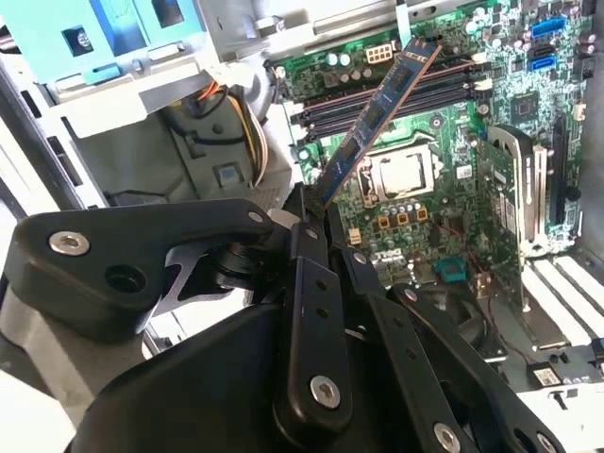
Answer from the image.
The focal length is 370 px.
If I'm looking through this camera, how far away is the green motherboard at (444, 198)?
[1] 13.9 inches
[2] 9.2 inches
1
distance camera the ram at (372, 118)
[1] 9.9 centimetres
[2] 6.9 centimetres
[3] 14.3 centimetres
3
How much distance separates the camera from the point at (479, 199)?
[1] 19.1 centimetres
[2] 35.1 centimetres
2
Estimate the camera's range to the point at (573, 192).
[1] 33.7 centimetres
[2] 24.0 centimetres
1
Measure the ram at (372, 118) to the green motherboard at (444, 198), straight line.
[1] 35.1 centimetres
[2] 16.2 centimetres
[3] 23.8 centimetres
3
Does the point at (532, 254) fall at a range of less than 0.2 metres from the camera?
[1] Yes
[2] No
2
